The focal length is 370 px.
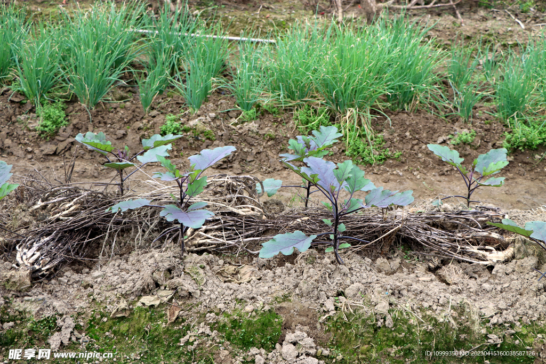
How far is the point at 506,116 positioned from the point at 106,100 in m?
3.37

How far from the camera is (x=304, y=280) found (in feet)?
4.66

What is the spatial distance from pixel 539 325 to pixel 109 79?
3.19 meters

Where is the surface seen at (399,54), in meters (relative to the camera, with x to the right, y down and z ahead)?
(1.02, -1.04, 3.01)

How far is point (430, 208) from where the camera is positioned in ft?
6.37

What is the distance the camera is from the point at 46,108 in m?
2.94

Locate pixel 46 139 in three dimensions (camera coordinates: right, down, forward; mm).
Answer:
(-1746, -325, 2857)

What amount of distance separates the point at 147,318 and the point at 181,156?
5.51ft

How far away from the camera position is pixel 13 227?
1639 millimetres

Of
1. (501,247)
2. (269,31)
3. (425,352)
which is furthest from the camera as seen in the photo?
(269,31)

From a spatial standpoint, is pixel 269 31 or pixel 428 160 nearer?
pixel 428 160

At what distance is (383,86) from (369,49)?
1.07 ft

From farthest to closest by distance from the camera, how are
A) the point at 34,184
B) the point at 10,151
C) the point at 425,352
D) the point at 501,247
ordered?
the point at 10,151, the point at 34,184, the point at 501,247, the point at 425,352

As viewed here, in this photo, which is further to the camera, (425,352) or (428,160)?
(428,160)

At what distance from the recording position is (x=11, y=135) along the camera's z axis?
2.83 metres

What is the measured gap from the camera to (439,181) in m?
2.82

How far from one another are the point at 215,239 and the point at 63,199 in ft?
2.42

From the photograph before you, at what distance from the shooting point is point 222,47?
339 cm

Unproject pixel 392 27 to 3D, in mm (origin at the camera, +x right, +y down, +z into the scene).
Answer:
(1198, -1550, 3725)

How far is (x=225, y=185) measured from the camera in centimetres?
183

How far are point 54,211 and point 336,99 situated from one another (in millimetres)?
2146

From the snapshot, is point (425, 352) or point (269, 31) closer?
point (425, 352)

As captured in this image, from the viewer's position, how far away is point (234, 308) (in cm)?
137
